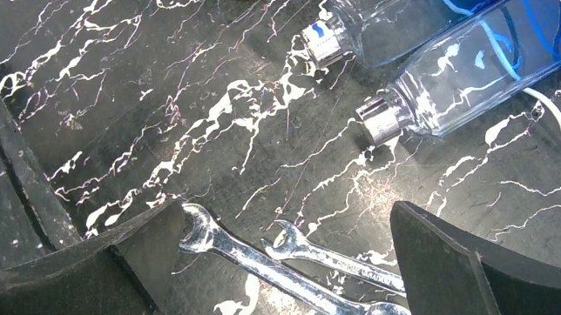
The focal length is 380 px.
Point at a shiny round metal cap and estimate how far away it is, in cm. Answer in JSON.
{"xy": [319, 37], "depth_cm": 28.5}
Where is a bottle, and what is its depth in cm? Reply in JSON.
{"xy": [503, 50], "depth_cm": 24.5}
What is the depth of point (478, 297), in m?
0.081
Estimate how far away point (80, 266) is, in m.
0.081
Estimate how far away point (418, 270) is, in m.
0.117
